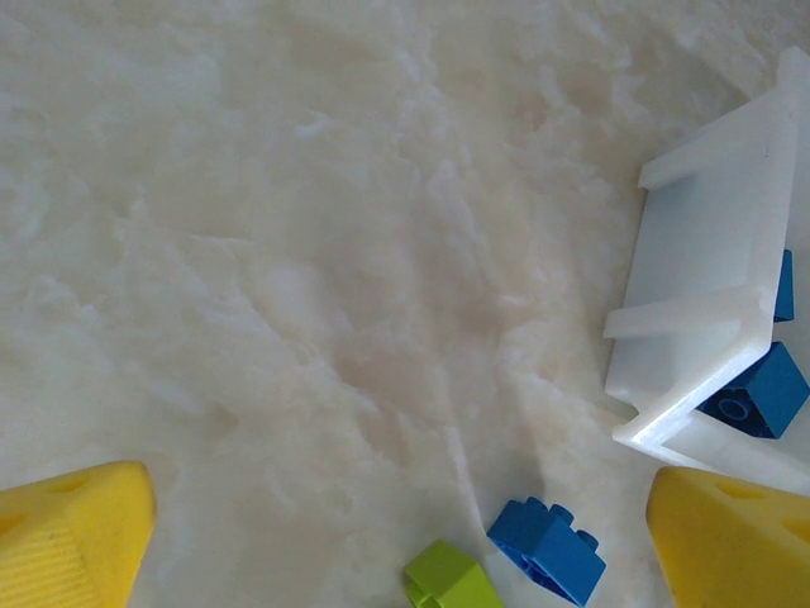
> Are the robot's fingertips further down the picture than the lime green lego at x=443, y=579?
No.
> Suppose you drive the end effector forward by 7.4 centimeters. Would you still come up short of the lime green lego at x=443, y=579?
No.
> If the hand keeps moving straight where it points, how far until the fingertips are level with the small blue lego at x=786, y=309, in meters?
Roughly 0.159 meters.
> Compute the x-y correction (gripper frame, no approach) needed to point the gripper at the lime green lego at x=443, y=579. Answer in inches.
Aligning the claw with the lime green lego at x=443, y=579 in the gripper's frame takes 0.6 inches to the right and 3.6 inches down.
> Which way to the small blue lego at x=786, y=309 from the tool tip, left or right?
Should be right.
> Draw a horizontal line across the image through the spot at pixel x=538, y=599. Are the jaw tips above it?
Yes.
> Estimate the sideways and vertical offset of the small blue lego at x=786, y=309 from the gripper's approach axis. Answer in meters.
The in-plane displacement from the gripper axis to the small blue lego at x=786, y=309 amounts to 0.198 meters to the right and 0.040 meters down.
